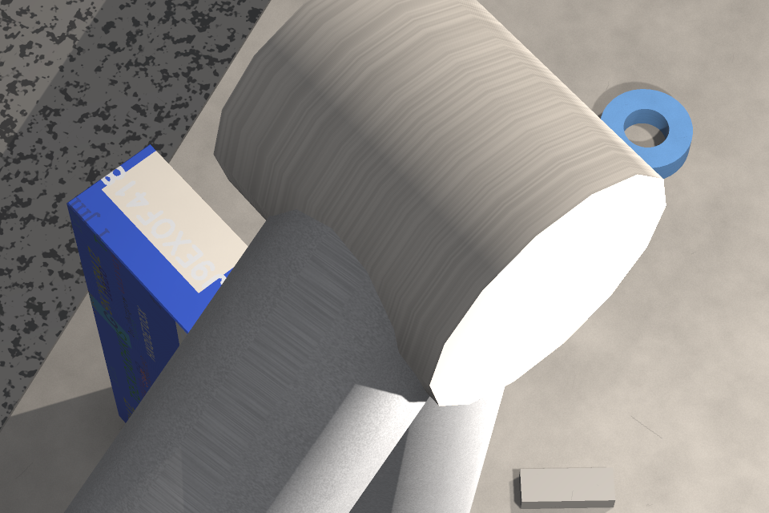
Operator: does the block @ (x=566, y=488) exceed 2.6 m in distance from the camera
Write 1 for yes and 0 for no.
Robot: 0
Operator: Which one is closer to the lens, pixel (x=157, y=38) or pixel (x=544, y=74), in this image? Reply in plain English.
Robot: Should be pixel (x=544, y=74).
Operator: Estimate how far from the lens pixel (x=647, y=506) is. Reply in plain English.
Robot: Around 1.40 m.
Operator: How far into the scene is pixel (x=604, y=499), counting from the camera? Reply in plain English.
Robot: Maybe 1.39 m.
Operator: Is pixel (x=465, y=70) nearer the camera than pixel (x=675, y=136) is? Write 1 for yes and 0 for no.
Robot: 1
